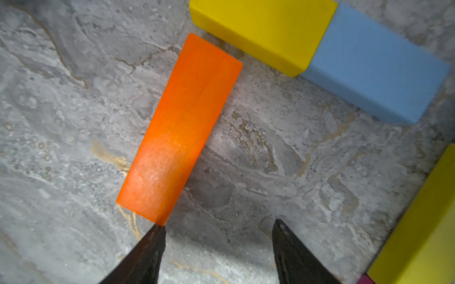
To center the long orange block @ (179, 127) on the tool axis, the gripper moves 2 cm to the left and 6 cm up.
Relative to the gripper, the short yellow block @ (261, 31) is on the right.
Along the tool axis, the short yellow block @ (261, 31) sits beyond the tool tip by 2 cm.
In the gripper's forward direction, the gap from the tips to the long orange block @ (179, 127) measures 1 cm.
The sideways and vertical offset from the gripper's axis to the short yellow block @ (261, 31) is 2 cm to the right and 10 cm up.
